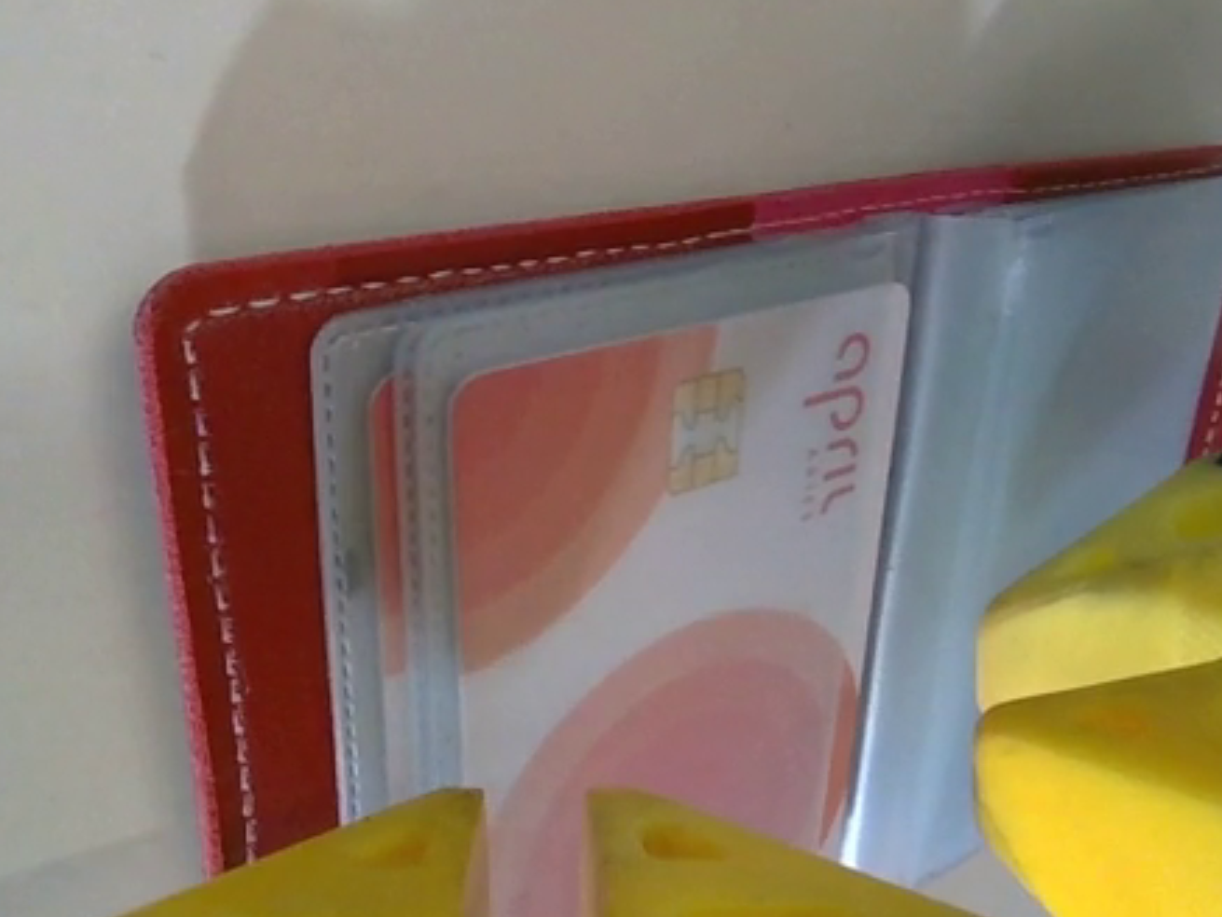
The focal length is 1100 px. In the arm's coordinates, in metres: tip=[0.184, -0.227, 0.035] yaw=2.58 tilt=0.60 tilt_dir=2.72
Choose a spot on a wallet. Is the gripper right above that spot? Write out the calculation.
Wallet: pixel (655, 499)
Where the gripper would land: (468, 776)
Gap right in the image ≈ 0.020 m
Gap up in the image ≈ 0.022 m
Image right, in the arm's axes = (cos(yaw), sin(yaw)) = (cos(2.58), sin(2.58)) = (-0.846, 0.533)
Image up, in the arm's axes = (-sin(yaw), cos(yaw)) = (-0.533, -0.846)
Move = gap right × image right + gap up × image up = 0.020 × (-0.846, 0.533) + 0.022 × (-0.533, -0.846) = (-0.029, -0.008) m
New position = tip + move = (0.184, -0.227) + (-0.029, -0.008) = (0.155, -0.235) m
Distance to move = √((-0.029)² + (-0.008)²) = 0.030 m
Lined up (within 0.02 m)? 0.030 ≥ 0.02, so no
